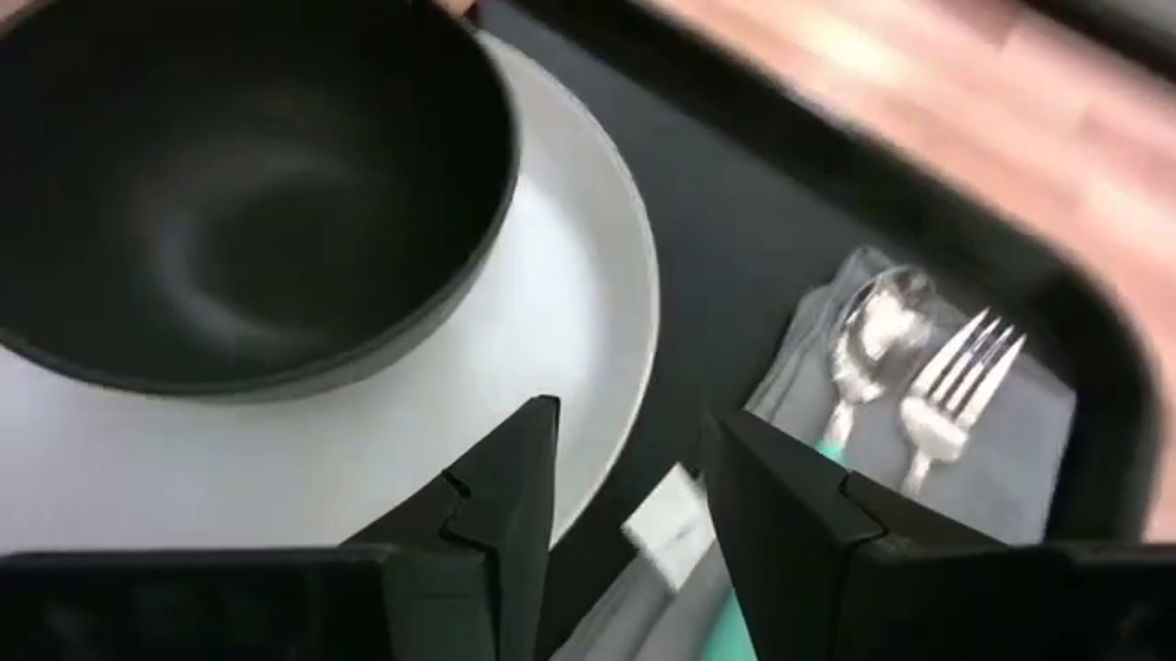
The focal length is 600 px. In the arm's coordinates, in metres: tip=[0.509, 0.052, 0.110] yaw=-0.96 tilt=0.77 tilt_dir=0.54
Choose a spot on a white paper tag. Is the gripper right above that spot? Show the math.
White paper tag: at (667, 529)
Spot straight below the gripper: (595, 498)
Gap right in the image ~ 0.024 m
Gap up in the image ~ -0.009 m
Image right, in the arm's axes = (cos(yaw), sin(yaw)) = (cos(-0.96), sin(-0.96)) = (0.574, -0.819)
Image up, in the arm's axes = (-sin(yaw), cos(yaw)) = (0.819, 0.574)
Move = gap right * image right + gap up * image up = 0.024 * (0.574, -0.819) + (-0.009) * (0.819, 0.574) = (0.006, -0.025) m
Target = tip + move = (0.509, 0.052) + (0.006, -0.025) = (0.515, 0.027) m
Distance to move = sqrt(0.006**2 + (-0.025)**2) = 0.026 m
Lined up (within 0.02 m)? 0.026 >= 0.02, so no
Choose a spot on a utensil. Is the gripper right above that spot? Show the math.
Utensil: at (958, 382)
Spot straight below the gripper: (595, 498)
Gap right in the image ~ 0.153 m
Gap up in the image ~ 0.051 m
Image right, in the arm's axes = (cos(yaw), sin(yaw)) = (cos(-0.96), sin(-0.96)) = (0.574, -0.819)
Image up, in the arm's axes = (-sin(yaw), cos(yaw)) = (0.819, 0.574)
Move = gap right * image right + gap up * image up = 0.153 * (0.574, -0.819) + 0.051 * (0.819, 0.574) = (0.130, -0.096) m
Target = tip + move = (0.509, 0.052) + (0.130, -0.096) = (0.639, -0.044) m
Distance to move = sqrt(0.130**2 + (-0.096)**2) = 0.162 m
Lined up (within 0.02 m)? 0.162 >= 0.02, so no
